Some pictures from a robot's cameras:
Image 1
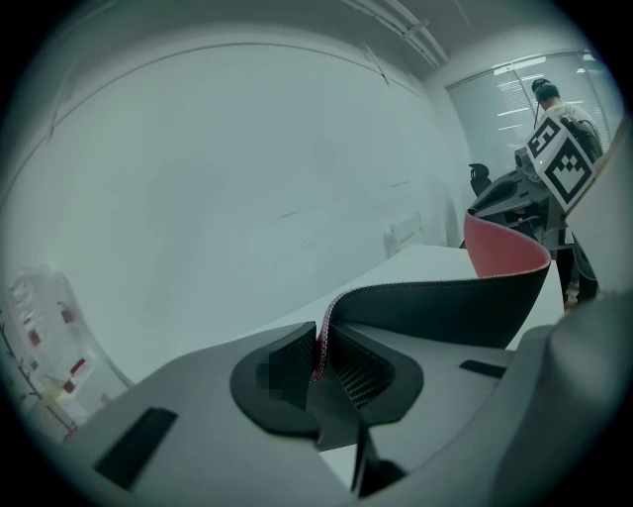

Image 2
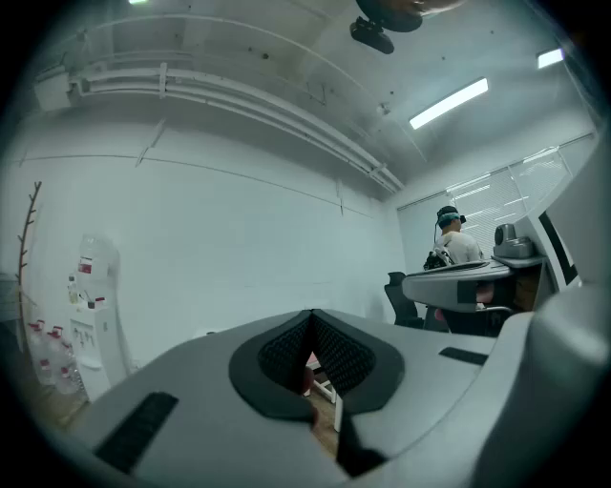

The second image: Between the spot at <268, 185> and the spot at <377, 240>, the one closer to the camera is the spot at <268, 185>.
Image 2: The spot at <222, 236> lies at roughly 110.1 centimeters from the camera.
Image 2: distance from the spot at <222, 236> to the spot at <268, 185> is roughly 70.8 centimeters
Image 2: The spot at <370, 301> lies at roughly 193.6 centimeters from the camera.
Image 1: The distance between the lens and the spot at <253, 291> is 53.2 centimeters.
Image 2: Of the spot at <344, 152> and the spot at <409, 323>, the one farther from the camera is the spot at <344, 152>.
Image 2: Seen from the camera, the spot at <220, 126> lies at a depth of 122.0 centimeters.
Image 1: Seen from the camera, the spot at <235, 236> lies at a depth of 49.1 centimeters.
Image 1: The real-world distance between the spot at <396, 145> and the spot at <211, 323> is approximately 143.8 centimeters.
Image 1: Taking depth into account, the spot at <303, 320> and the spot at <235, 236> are 36.5 centimeters apart.
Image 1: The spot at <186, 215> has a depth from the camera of 40.4 centimeters.
